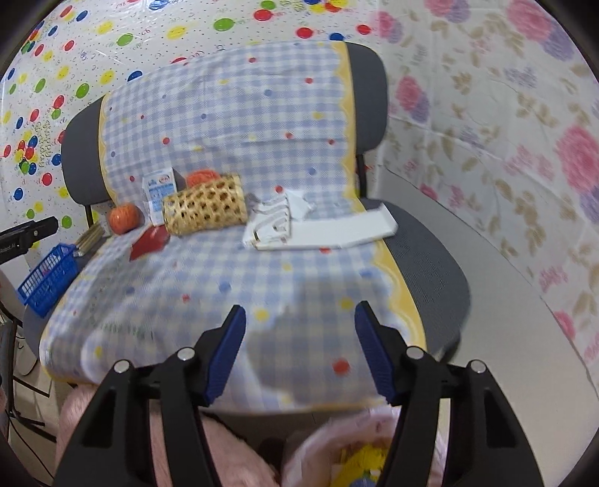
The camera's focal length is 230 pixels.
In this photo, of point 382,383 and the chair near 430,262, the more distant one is the chair near 430,262.
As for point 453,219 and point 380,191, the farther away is point 380,191.
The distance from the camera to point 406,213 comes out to 382mm.
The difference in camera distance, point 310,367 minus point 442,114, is -215mm.
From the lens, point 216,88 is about 349mm away.
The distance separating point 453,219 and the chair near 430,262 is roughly 323mm.
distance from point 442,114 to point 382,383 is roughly 609mm
